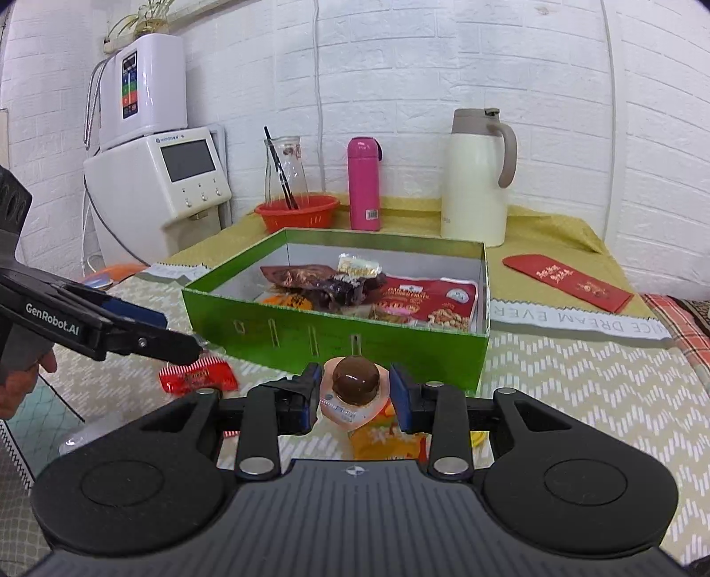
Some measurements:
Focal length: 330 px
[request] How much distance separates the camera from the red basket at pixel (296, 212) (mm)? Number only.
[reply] 611
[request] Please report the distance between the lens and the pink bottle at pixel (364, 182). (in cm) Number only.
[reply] 64.1
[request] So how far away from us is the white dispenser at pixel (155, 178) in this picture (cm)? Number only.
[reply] 62.6
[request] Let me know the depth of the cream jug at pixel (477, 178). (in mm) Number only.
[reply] 531
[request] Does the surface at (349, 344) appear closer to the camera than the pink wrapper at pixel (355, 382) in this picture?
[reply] No.
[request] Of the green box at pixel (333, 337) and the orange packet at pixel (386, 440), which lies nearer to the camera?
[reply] orange packet
